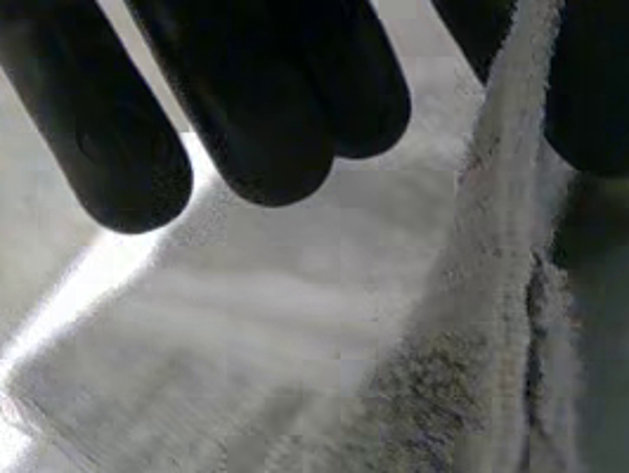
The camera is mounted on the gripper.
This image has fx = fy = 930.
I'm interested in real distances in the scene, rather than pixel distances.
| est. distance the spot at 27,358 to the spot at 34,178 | 12.7 centimeters |
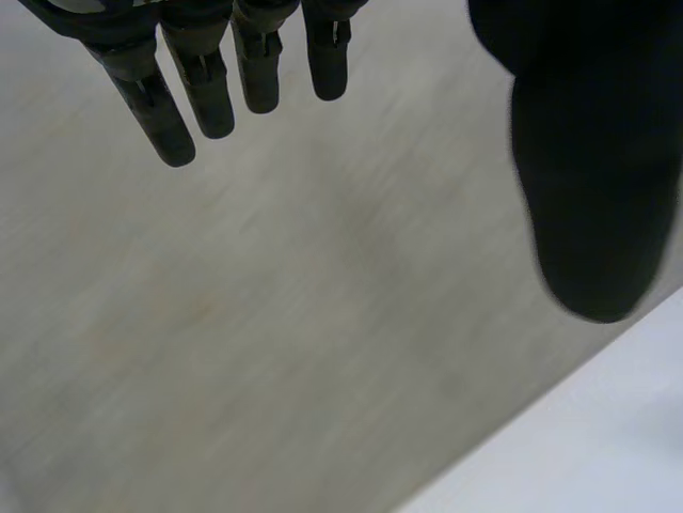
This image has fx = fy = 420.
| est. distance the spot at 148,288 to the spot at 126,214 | 11.0 centimeters |
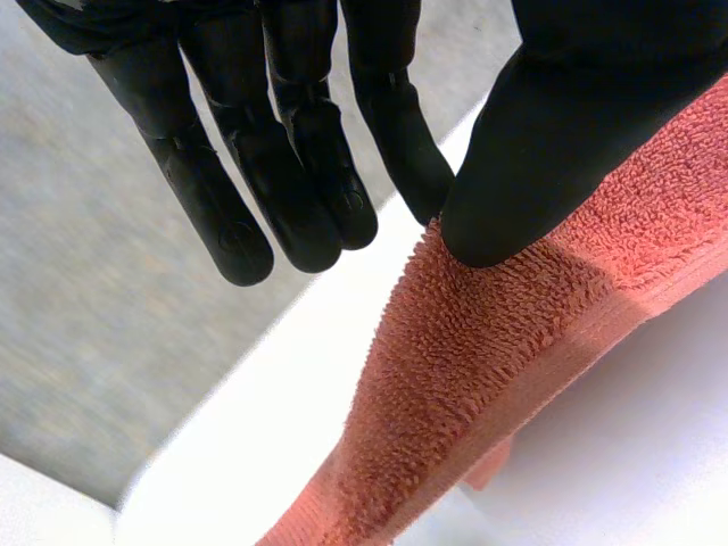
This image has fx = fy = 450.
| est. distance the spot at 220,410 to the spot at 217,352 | 9.1 centimeters |
